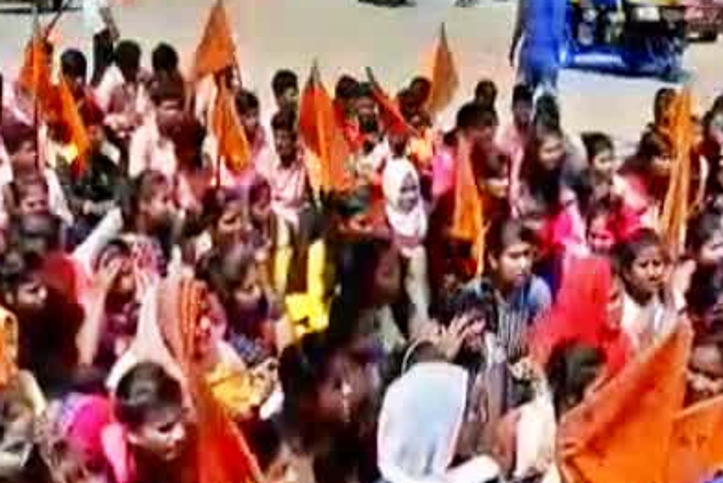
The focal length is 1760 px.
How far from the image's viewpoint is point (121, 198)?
7.56 m

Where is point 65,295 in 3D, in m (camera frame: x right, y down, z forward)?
(-0.94, 0.17, 5.70)

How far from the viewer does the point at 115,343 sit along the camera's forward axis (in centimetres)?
573

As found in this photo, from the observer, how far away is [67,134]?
1006 centimetres

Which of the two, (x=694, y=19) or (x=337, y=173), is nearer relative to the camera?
(x=337, y=173)

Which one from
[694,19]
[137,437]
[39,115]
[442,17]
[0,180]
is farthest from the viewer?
[442,17]

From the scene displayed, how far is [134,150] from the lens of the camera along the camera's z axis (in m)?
9.11

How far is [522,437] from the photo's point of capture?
4.49m

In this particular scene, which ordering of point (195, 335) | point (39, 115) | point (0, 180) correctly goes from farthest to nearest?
point (39, 115) → point (0, 180) → point (195, 335)

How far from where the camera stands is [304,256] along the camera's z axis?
677cm

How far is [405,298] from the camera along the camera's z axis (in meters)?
6.37

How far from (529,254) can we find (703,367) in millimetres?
1723

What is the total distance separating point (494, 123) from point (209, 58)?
2.46 m

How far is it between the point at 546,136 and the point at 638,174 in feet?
1.77

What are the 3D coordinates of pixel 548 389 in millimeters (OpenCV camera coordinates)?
(513, 407, 4825)

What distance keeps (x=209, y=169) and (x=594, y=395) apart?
15.1ft

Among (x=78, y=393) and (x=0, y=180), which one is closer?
(x=78, y=393)

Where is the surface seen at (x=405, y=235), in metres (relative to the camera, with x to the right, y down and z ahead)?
(0.18, -0.02, 7.24)

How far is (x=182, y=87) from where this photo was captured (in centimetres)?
995

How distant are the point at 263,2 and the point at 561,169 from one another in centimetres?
2748

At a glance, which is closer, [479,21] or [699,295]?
[699,295]

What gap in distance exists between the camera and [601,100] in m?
18.8

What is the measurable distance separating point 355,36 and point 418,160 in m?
18.3
